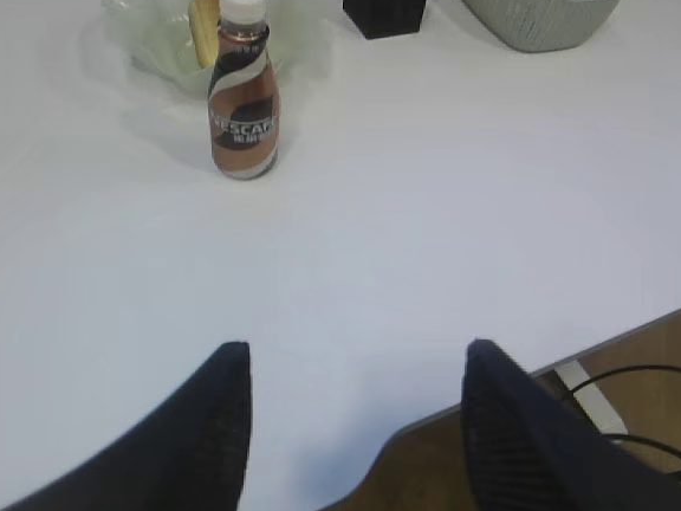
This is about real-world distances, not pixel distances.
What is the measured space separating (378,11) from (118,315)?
43.6cm

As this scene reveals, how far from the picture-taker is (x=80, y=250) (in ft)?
1.47

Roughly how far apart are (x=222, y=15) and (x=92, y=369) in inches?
10.15

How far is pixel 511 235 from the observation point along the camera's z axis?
1.678 ft

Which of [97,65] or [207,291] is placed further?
[97,65]

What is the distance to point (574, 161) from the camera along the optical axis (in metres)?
0.58

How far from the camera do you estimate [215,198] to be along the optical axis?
496 mm

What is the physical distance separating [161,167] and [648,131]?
1.659ft

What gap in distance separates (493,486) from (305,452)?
0.29 meters

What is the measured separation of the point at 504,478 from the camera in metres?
0.10

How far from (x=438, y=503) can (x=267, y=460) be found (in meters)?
0.29

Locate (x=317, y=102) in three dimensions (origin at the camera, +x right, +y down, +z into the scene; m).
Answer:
(-0.024, -0.157, 0.589)

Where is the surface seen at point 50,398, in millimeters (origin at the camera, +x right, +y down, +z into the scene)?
(-184, 90, 380)

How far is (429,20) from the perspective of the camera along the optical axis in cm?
70.8

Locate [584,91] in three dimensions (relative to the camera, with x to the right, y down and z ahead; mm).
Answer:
(278, -187, 656)

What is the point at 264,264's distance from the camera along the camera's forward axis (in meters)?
0.46

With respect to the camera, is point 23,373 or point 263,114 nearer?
point 23,373

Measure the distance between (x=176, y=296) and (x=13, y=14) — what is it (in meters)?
0.40

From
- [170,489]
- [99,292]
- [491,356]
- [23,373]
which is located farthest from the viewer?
[99,292]

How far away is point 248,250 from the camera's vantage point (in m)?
0.47

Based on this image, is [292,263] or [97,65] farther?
[97,65]

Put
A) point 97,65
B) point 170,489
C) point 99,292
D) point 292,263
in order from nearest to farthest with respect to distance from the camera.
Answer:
point 170,489 < point 99,292 < point 292,263 < point 97,65

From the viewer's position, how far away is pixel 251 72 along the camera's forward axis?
1.419 ft
